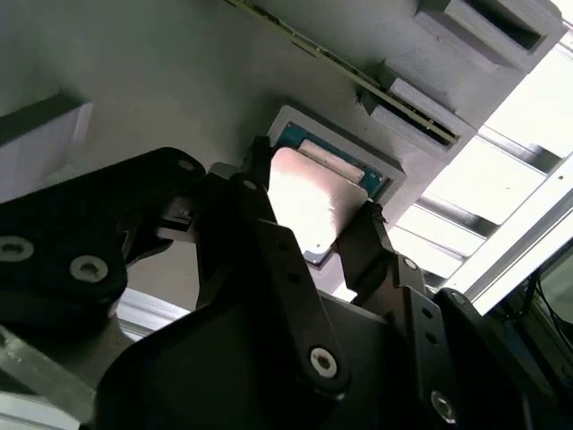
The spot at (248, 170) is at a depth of 12.4 cm.
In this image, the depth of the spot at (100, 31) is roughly 13.0 cm.
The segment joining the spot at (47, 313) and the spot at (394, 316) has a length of 7.8 cm.
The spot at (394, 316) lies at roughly 9.4 cm from the camera.
